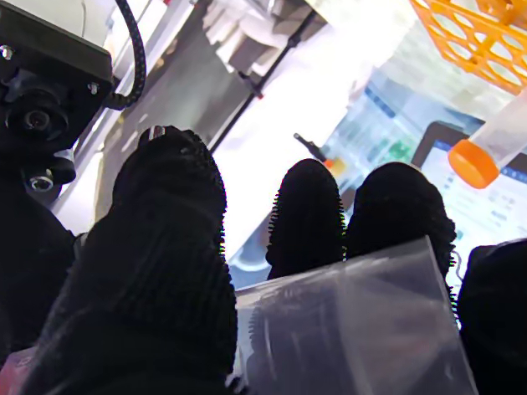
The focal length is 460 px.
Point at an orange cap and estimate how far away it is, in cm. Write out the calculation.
Position in the image: (473, 166)
Endpoints: (454, 145), (491, 182)
Size in the image = sqrt((491 - 454)**2 + (182 - 145)**2) = 52 px
Physical size ~ 3.4 cm
Distance = focal length * physical size / size in the image = 460 * 3.4 / 52 = 30.1 cm
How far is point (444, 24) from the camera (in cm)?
32.6
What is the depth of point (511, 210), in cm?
75.5
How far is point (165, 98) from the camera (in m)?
2.199
